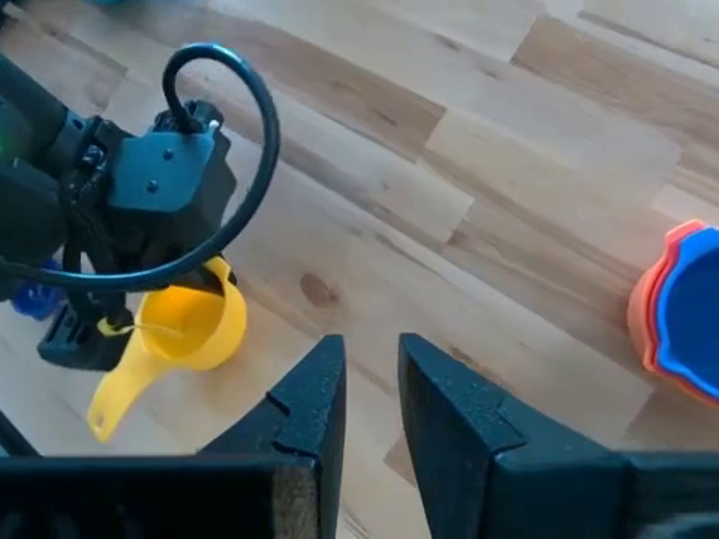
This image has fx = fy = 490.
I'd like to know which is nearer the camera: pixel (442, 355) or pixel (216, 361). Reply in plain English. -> Going with pixel (442, 355).
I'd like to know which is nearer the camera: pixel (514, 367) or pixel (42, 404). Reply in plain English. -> Going with pixel (514, 367).
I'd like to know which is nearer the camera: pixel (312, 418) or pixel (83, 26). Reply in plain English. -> Going with pixel (312, 418).
